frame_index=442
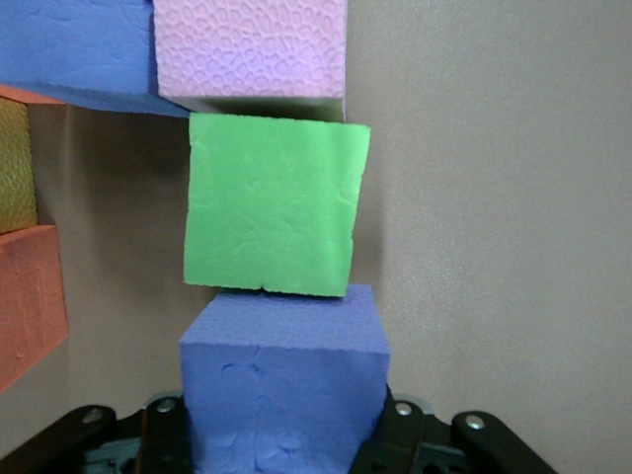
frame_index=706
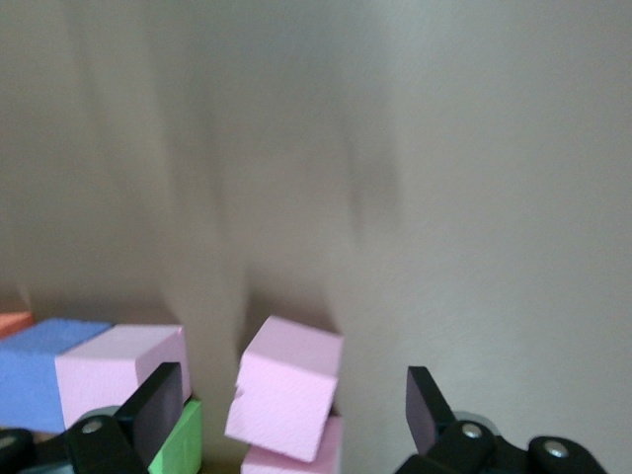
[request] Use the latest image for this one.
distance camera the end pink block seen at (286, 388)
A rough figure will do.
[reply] The end pink block seen at (286, 388) sits about 23 centimetres away.
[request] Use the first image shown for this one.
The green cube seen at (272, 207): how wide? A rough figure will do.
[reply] 6 centimetres wide.
